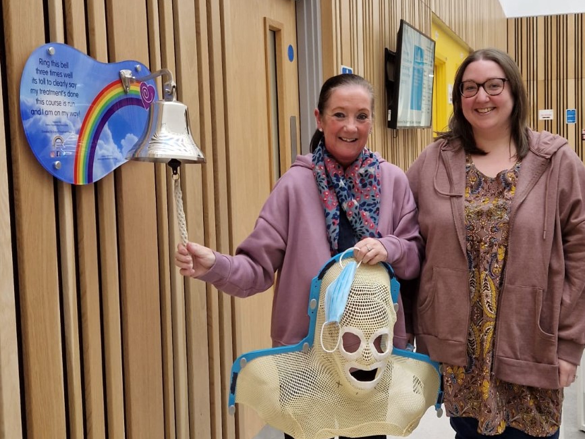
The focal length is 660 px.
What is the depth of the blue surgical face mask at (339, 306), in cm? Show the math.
Edges: (353, 248), (323, 350)
Real size ≈ 27.5 cm
Size in pixels = √((353 - 323)² + (350 - 248)²) = 106 px
Depth = focal length × real size / size in pixels = 660 × 27.5 / 106 = 171.2 cm
